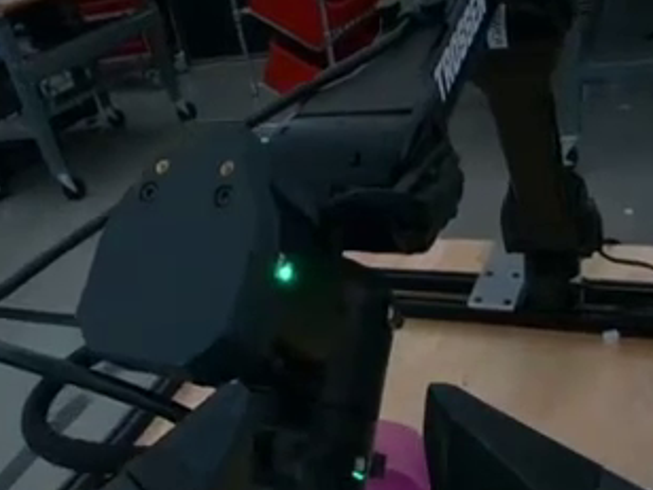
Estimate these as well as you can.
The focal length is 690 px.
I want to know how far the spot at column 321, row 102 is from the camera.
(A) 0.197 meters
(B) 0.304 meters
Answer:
(B)
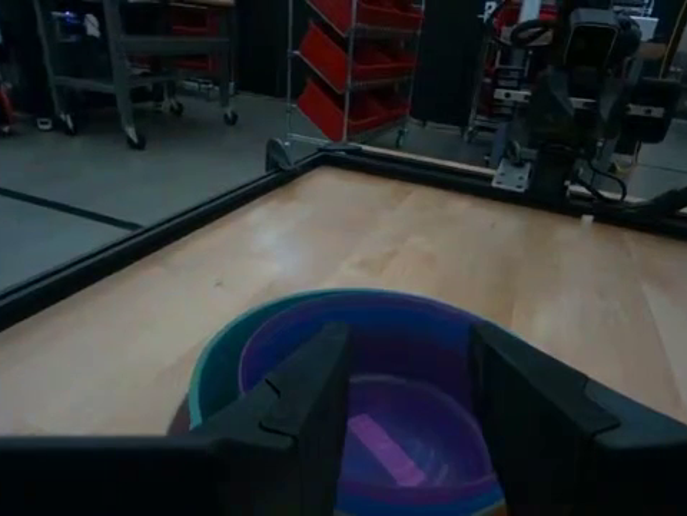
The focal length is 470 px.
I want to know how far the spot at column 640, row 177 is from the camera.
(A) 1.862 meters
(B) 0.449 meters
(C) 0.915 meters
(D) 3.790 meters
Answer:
(D)
